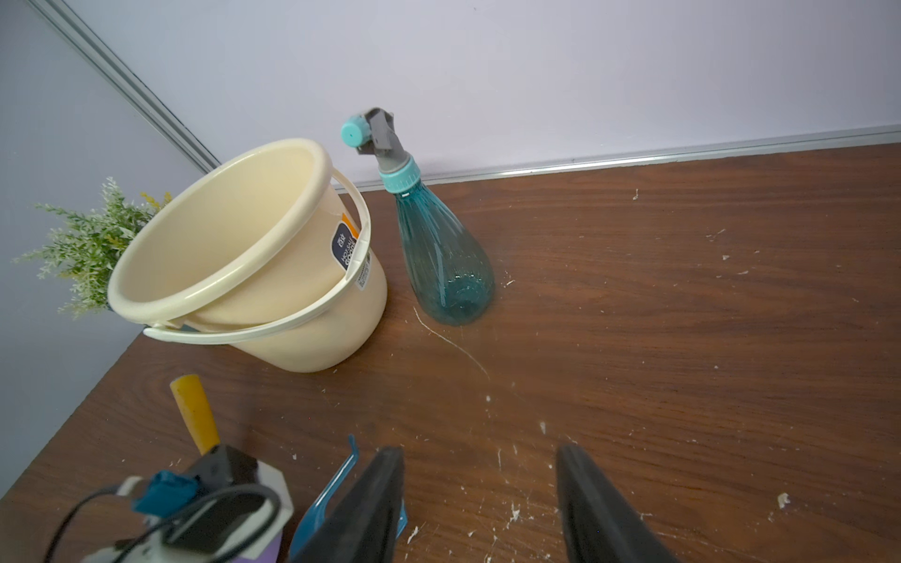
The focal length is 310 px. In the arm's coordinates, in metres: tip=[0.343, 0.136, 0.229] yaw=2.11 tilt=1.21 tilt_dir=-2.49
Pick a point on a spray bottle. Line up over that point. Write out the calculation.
Spray bottle: pixel (448, 266)
Spot straight below the gripper: (539, 539)
Error right in the image ≈ -0.052 m
Error up in the image ≈ 0.200 m
Image right, in the arm's axes = (cos(yaw), sin(yaw)) = (cos(2.11), sin(2.11)) = (-0.513, 0.858)
Image up, in the arm's axes = (-sin(yaw), cos(yaw)) = (-0.858, -0.513)
Move = error right × image right + error up × image up = -0.052 × (-0.513, 0.858) + 0.200 × (-0.858, -0.513) = (-0.145, -0.147) m
Goal = tip + move = (0.343, 0.136) + (-0.145, -0.147) = (0.198, -0.011) m
Length of the move = √((-0.145)² + (-0.147)²) = 0.206 m
Already lined up (within 0.02 m)? 0.206 ≥ 0.02, so no
